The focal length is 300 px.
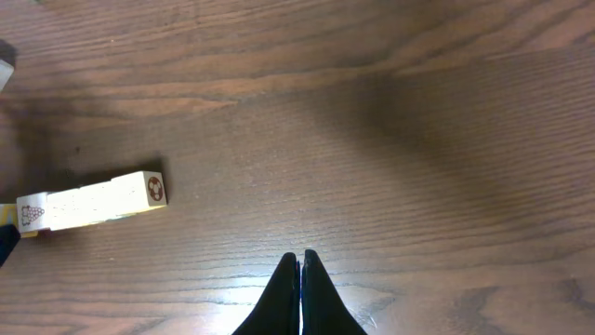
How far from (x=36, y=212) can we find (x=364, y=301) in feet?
0.93

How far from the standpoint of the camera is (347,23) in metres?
0.26

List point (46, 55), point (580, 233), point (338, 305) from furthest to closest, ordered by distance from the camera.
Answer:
1. point (46, 55)
2. point (580, 233)
3. point (338, 305)

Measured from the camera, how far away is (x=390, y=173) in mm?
248

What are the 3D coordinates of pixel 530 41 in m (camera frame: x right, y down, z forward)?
(0.192, -0.102, 0.243)

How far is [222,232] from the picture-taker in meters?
0.26

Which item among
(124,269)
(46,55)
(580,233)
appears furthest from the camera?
(46,55)

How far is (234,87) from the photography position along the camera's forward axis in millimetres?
271

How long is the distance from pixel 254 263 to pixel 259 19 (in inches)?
8.57

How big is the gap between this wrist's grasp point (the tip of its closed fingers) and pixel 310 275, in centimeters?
2.2

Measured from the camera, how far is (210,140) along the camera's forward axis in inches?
10.63

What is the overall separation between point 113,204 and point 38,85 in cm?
16.5

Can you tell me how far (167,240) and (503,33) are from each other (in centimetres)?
33.5

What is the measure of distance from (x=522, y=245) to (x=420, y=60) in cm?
16.7

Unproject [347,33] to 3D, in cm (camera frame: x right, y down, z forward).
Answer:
(4.6, -11.7, 26.3)

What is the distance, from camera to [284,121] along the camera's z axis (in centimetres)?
26.3

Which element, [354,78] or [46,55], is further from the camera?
[46,55]

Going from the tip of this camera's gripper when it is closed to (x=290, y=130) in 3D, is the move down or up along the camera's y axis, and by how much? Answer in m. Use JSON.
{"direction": "up", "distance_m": 0.066}

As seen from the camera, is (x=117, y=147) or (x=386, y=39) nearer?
(x=386, y=39)

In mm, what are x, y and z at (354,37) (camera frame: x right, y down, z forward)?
(52, -112, 262)

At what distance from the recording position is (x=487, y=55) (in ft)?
0.81

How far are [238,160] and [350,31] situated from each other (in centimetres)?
14.9

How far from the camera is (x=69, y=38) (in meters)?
0.30

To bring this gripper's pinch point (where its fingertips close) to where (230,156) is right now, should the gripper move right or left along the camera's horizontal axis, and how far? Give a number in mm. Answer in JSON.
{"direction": "left", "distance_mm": 57}

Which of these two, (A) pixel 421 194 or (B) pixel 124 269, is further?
(B) pixel 124 269

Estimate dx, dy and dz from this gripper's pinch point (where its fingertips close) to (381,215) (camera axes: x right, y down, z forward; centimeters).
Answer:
(7.1, 0.5, 15.1)

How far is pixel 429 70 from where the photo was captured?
0.25 m
